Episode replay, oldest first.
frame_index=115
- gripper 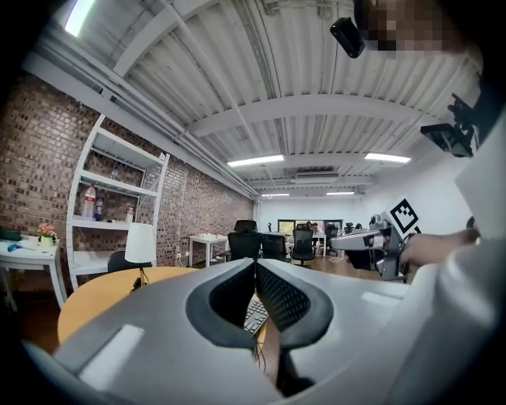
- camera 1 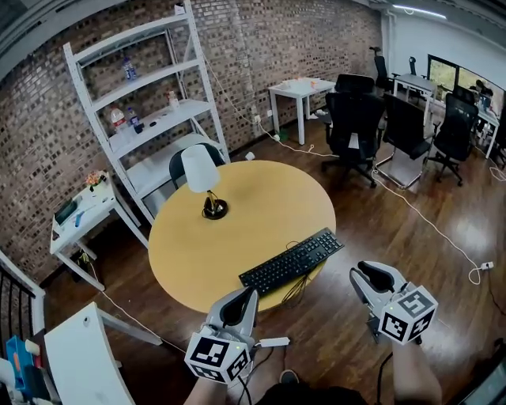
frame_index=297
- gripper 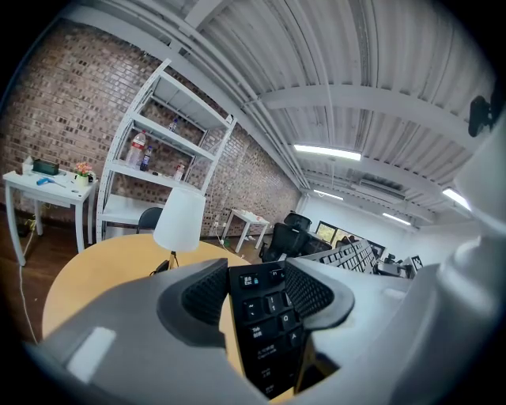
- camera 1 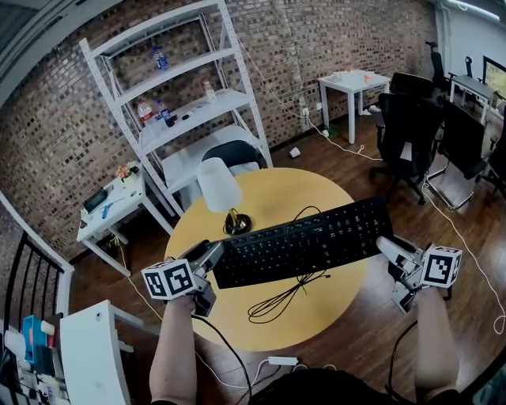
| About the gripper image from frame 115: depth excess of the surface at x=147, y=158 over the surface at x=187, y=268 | 0.3 metres. |
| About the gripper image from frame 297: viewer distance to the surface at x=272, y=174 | 3.4 metres. |
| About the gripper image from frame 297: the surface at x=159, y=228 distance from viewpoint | 0.3 metres. |
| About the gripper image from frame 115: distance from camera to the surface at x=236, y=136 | 2.4 metres. |
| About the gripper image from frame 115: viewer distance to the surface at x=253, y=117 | 1.6 metres. |
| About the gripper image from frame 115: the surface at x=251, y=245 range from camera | 1.7 metres. |
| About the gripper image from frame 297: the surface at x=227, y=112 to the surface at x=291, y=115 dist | 1.3 metres. |
